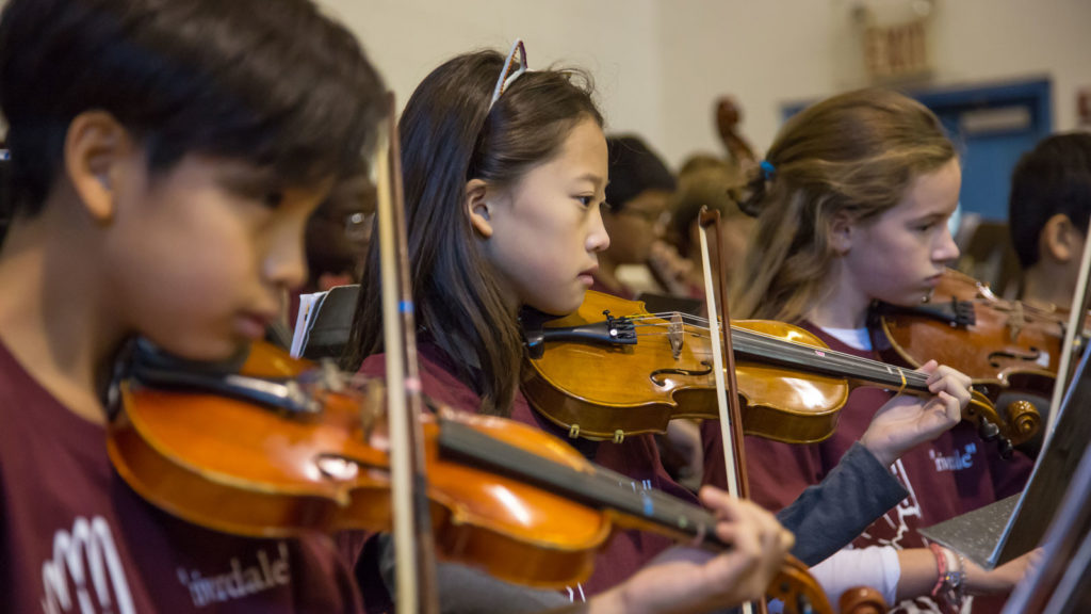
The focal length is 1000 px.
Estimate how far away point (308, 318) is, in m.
1.263
